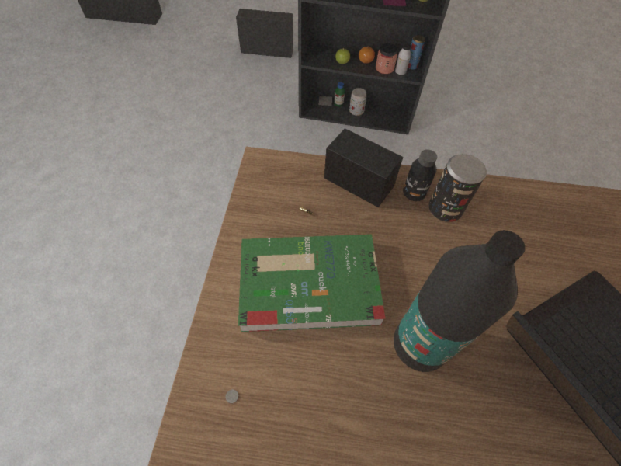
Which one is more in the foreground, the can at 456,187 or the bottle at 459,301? The bottle
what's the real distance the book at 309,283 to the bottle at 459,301 0.284 m
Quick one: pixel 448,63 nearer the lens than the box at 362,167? No
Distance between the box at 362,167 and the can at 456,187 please 0.165 m
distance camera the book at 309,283 0.643 m
